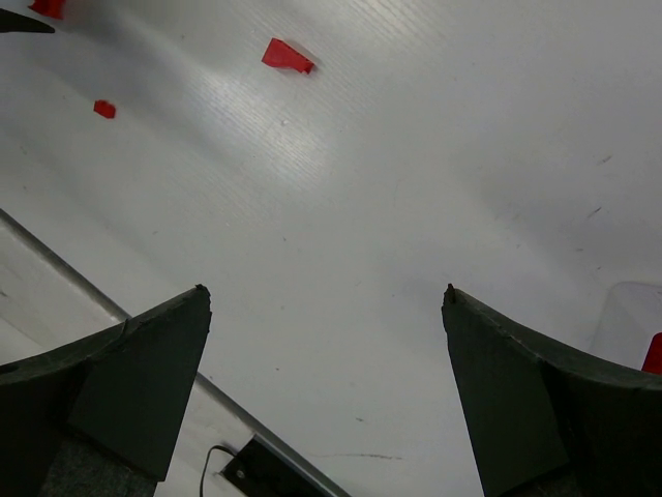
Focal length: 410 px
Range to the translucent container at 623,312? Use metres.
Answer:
0.273
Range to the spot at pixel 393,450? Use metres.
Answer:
0.403
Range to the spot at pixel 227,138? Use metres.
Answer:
0.343
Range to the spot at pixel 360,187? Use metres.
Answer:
0.326
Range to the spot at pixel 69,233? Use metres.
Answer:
0.427
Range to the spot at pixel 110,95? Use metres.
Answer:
0.361
